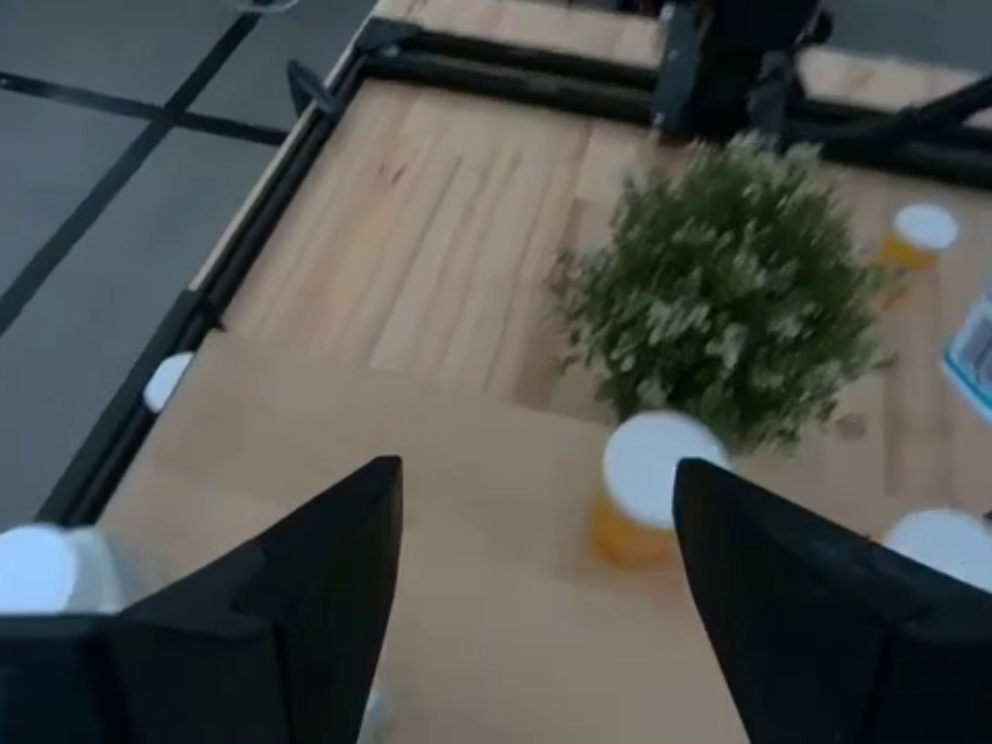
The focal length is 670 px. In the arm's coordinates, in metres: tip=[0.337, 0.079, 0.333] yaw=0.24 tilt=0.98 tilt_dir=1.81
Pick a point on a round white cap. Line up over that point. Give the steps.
Round white cap: pixel (947, 538)
Going straight down, the gripper lands at: (518, 711)
Offset right in the picture ≈ 0.153 m
Offset up in the picture ≈ 0.043 m
Picture right, in the arm's axes = (cos(yaw), sin(yaw)) = (cos(0.24), sin(0.24)) = (0.971, 0.238)
Picture up, in the arm's axes = (-sin(yaw), cos(yaw)) = (-0.238, 0.971)
Move = offset right × picture right + offset up × picture up = 0.153 × (0.971, 0.238) + 0.043 × (-0.238, 0.971) = (0.138, 0.078) m
Target = tip + move = (0.337, 0.079) + (0.138, 0.078) = (0.475, 0.157) m
Length of the move = √(0.138² + 0.078²) = 0.159 m
Lined up to begin with (within 0.02 m)? 0.159 ≥ 0.02, so no
